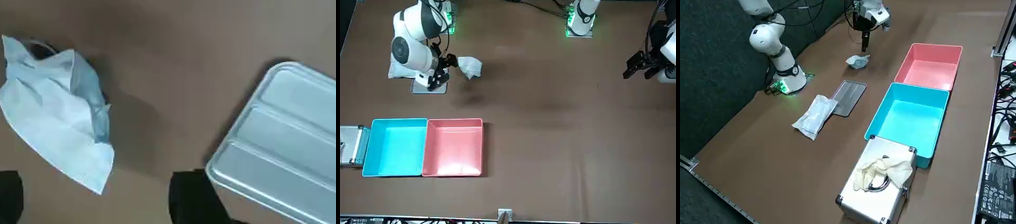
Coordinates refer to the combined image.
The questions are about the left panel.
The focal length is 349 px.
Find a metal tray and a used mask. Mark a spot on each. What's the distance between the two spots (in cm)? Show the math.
Metal tray: at (314, 151), depth ≈ 32.4 cm
Used mask: at (58, 111), depth ≈ 33.8 cm
Gap in the image plane ≈ 24.5 cm
Depth gap = 33.8 − 32.4 = 1.4 cm
Straight-line distance = √(gap in the image plane² + depth gap²) = √(24.5² + 1.4²) = 24.5 cm
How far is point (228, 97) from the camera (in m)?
0.33
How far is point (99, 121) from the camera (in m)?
0.33
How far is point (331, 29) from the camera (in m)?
0.28
